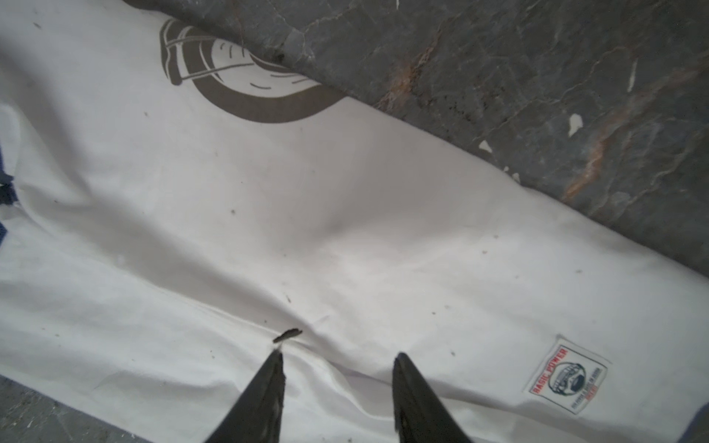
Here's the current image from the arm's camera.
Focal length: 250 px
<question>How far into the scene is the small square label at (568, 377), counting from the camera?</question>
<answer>around 0.143 meters</answer>
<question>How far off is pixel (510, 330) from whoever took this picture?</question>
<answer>around 0.140 meters</answer>
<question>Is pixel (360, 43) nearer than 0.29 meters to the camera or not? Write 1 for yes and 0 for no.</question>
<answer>1</answer>
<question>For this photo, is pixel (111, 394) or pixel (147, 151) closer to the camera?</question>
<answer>pixel (147, 151)</answer>
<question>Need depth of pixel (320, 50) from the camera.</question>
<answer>around 0.134 meters</answer>
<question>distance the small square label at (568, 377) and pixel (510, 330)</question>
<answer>around 0.044 meters</answer>
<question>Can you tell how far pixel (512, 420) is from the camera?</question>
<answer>around 0.148 meters</answer>
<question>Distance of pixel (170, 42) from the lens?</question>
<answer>around 0.130 meters</answer>
